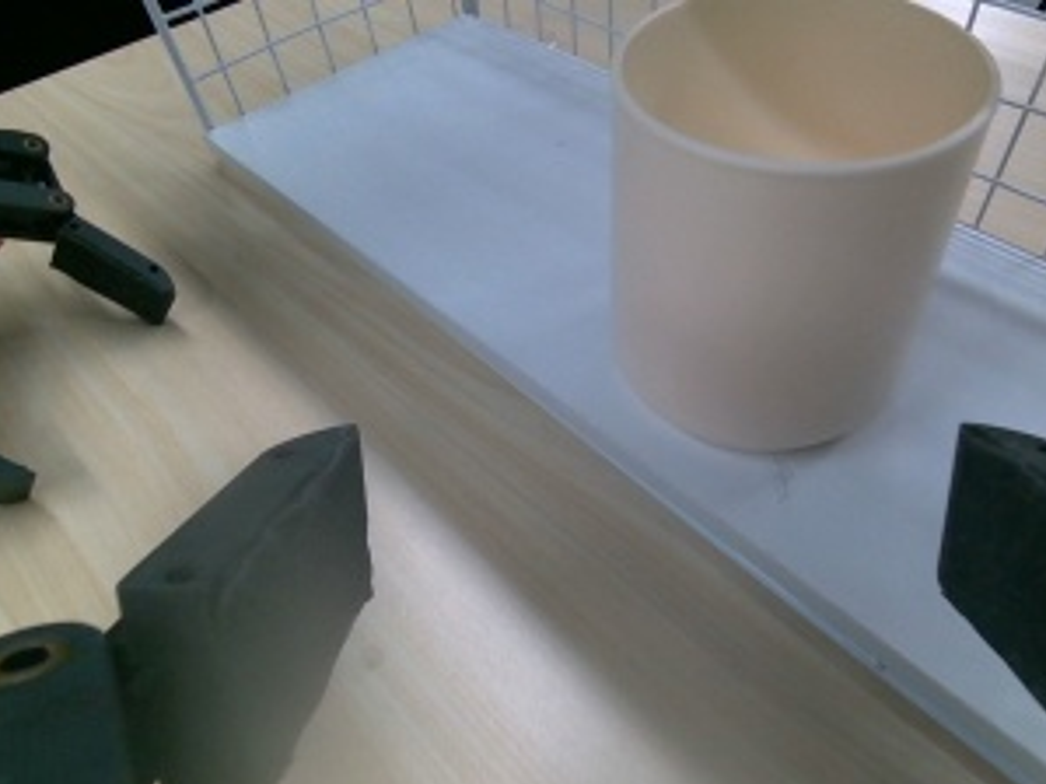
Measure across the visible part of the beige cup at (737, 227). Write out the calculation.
Physical span: about 7.3 cm
Edge pixels: (617, 227), (953, 227)
Span in pixels = 953 - 617 = 336 px
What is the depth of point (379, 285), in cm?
28.8
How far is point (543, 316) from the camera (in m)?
0.249
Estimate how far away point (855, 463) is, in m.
0.207
